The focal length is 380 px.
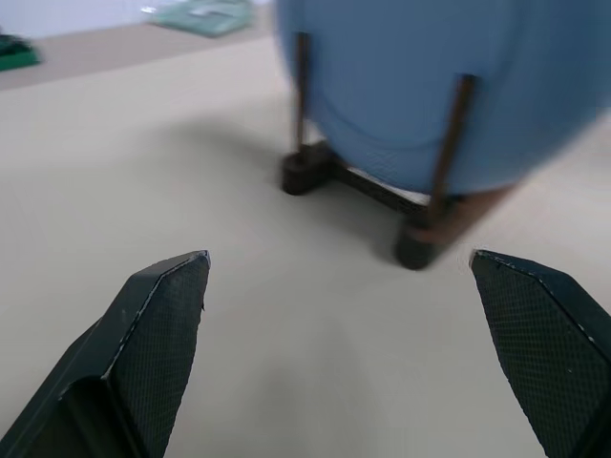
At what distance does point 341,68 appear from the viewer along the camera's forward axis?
193mm

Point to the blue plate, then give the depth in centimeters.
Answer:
(420, 86), 16.5 centimeters

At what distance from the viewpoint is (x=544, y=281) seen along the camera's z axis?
73mm

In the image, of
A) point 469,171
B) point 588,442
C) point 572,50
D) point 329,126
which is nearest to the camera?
point 588,442

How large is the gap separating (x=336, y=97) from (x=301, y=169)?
0.173 ft

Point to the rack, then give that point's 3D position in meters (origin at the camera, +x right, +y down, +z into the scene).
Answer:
[420,218], at (0.060, -0.005, 0.196)

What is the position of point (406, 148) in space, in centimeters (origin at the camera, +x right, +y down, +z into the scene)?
(5.0, -4.0, 18.7)

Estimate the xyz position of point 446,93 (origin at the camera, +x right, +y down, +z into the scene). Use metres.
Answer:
(0.059, -0.057, 0.158)

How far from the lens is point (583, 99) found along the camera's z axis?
13.7 centimetres

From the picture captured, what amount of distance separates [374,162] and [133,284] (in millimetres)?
161

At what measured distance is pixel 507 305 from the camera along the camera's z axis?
0.084 metres

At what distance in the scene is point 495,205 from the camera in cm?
23.5

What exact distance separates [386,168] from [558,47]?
0.304 ft

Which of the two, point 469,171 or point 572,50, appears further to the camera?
point 469,171

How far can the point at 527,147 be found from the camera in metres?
0.156

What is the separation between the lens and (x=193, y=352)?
89mm

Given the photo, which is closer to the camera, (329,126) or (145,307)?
(145,307)

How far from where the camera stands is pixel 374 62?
0.177 m
